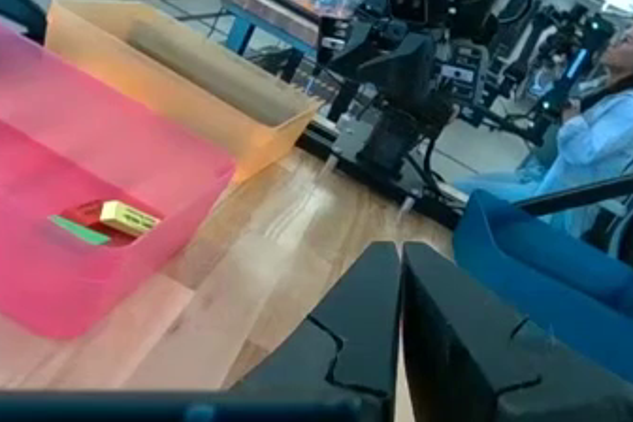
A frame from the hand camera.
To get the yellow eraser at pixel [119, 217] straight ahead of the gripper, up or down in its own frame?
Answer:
down
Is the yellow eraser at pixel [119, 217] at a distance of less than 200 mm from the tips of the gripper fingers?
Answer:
nope
